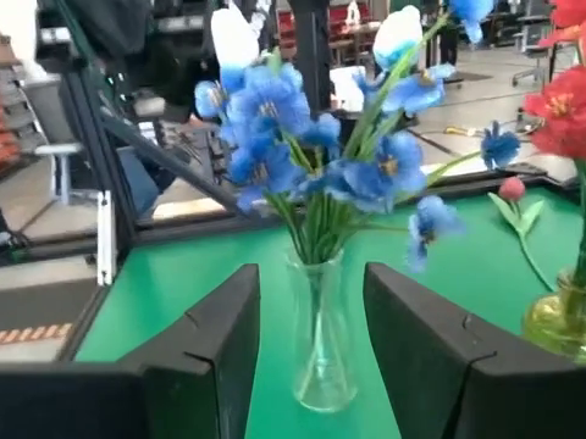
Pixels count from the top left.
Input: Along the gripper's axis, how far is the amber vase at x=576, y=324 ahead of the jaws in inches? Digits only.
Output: 4.7
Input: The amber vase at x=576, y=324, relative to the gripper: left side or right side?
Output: right
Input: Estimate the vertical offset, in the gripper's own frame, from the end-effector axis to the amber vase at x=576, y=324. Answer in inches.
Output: 4.0 down
